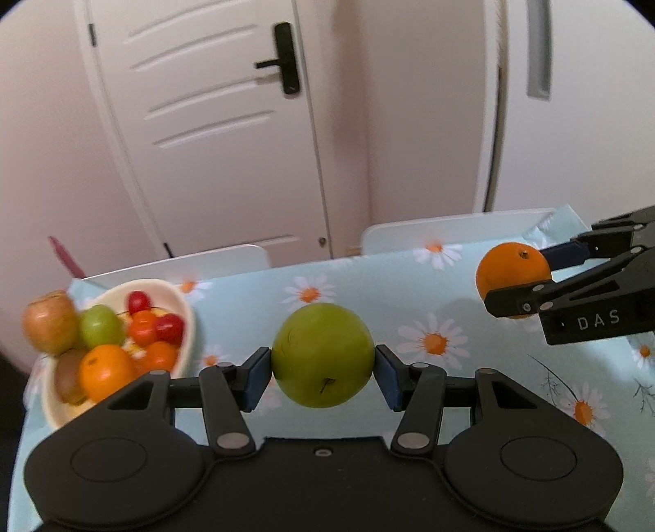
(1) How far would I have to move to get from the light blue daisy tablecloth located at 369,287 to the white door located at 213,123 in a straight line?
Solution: 100.3 cm
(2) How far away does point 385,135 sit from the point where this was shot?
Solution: 80.8 cm
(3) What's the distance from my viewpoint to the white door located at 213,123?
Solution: 97.1 cm
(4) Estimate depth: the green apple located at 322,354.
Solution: 12.3 cm
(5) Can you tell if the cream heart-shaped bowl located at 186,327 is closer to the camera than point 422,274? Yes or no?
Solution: yes
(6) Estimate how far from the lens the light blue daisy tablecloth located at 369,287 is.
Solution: 30.6 cm
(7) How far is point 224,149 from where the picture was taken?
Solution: 104.7 cm
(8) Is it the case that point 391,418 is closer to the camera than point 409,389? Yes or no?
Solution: no
